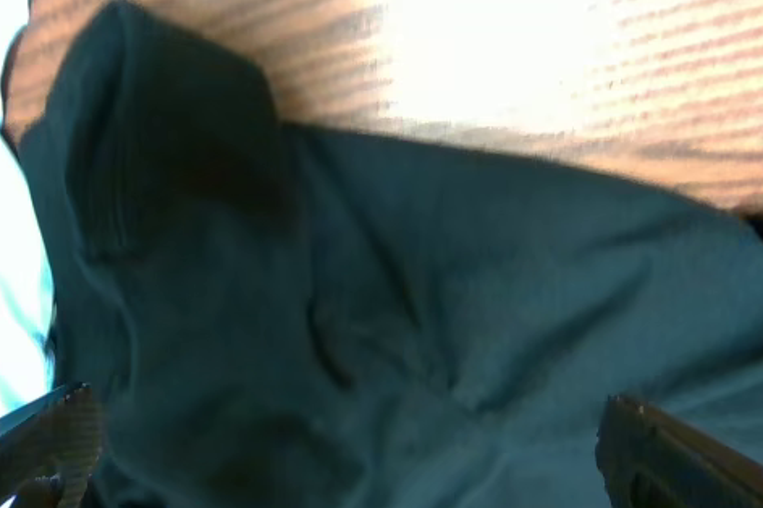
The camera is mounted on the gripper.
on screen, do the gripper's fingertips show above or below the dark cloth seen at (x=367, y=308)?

below

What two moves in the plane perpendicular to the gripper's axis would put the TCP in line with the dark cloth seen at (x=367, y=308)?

0.3 inches to the right, then 2.2 inches down

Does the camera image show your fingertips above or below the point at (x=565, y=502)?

above

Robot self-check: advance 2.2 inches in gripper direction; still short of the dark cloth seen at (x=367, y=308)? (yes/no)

yes

